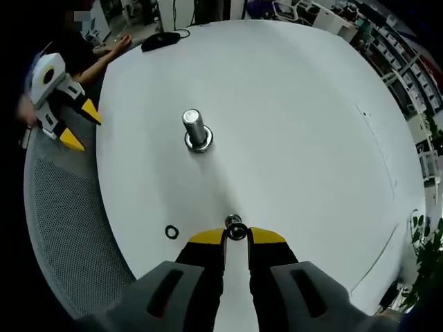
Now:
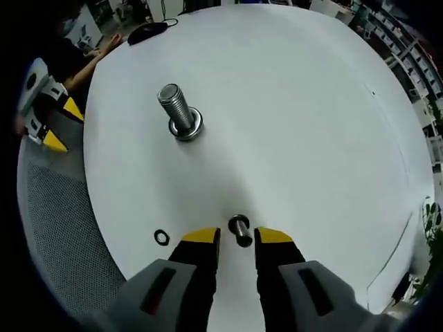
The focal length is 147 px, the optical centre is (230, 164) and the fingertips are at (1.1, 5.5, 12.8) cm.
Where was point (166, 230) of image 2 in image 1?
[176, 226]
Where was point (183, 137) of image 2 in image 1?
[195, 150]
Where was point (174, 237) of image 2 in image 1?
[182, 232]
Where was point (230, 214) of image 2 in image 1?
[227, 214]
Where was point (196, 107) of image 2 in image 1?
[208, 125]
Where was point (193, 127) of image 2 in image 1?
[205, 142]
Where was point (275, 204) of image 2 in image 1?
[266, 208]
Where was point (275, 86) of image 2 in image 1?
[274, 108]
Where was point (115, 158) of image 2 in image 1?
[129, 160]
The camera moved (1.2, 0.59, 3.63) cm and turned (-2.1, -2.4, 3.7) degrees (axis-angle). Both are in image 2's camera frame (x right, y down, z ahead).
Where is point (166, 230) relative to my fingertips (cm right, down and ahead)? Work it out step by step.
In image 1: (176, 226)
Lens distortion: too large to triangulate
Depth by eye ≈ 13.7 cm
Right of the camera ≈ -7.0 cm
Down from the camera ≈ 7.2 cm
From the fingertips = (right, down, depth) - fingertips = (-7.0, 7.2, 13.7) - (1.1, 5.5, 12.8) = (-8.1, 1.7, 0.9) cm
Between the fingers? no
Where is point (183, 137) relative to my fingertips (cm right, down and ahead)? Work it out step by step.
In image 1: (195, 150)
Lens distortion: too large to triangulate
Depth by eye ≈ 14.6 cm
Right of the camera ≈ -5.0 cm
Down from the camera ≈ -2.8 cm
From the fingertips = (right, down, depth) - fingertips = (-5.0, -2.8, 14.6) - (1.1, 5.5, 12.8) = (-6.1, -8.3, 1.8) cm
Between the fingers? no
